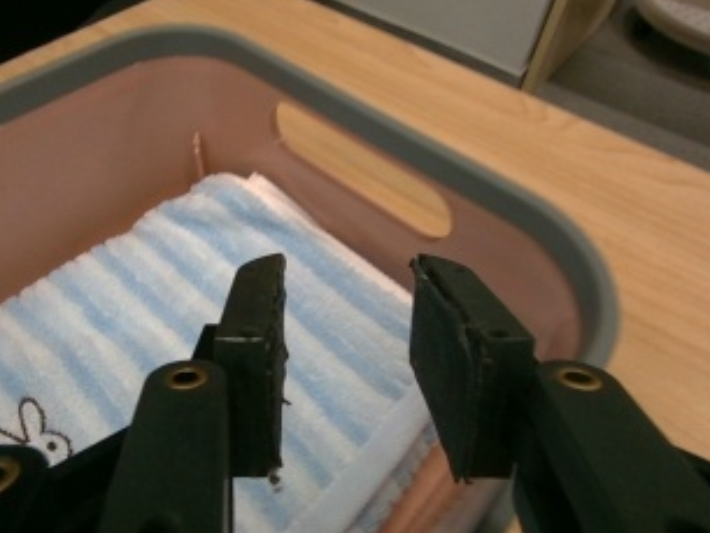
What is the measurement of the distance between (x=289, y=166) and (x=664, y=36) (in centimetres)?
180.2

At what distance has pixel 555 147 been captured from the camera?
0.305m

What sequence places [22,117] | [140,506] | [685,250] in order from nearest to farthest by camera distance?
[140,506] < [22,117] < [685,250]

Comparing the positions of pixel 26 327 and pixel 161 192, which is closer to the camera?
pixel 26 327

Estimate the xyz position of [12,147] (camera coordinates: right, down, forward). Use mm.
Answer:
(-122, -42, 168)

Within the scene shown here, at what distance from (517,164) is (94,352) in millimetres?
236

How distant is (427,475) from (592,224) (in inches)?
6.39

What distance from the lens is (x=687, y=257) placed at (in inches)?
10.26

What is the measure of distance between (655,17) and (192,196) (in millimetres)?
1702

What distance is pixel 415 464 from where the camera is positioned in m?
0.166

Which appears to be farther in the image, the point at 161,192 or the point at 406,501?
the point at 161,192

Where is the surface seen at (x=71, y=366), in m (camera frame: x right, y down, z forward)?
(-0.099, 0.035, 0.167)

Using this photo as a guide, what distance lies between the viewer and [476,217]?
158 mm

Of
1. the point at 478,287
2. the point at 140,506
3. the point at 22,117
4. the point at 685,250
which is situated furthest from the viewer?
the point at 685,250

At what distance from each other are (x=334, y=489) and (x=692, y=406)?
0.150 metres

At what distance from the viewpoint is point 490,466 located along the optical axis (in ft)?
0.258

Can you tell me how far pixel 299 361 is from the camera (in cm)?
17.9

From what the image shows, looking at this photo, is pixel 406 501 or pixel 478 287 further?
pixel 406 501

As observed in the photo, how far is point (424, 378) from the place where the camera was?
9.8cm

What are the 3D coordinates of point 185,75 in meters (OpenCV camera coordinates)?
(-0.069, -0.078, 0.199)

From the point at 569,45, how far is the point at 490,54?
10.47 inches

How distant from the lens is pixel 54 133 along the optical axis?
0.585 feet

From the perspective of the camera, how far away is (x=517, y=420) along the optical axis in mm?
76
